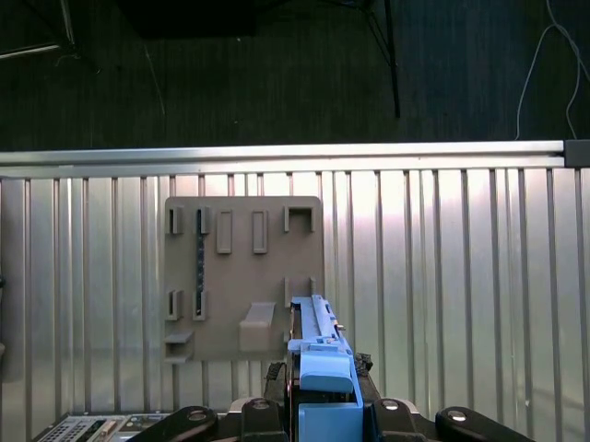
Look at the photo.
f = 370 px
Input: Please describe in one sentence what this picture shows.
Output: A black gripper with a light blue part between its jaws is positioned over a ridged metal surface, beside a grey plate fitted with raised holders.
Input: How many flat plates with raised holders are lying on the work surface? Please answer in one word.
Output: One
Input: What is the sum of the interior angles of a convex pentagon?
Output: The interior angles of a convex pentagon sum to 540 degrees.
Input: Is the camera more than 300 mm away from point 330,354? Return a boolean.
Output: false
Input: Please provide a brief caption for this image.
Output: Gripper working beside a grey fixture plate
Input: Is point 79,19 nearer to the point the photo was taken from than the grey fixture plate seen at 241,267? Return a boolean.
Output: false
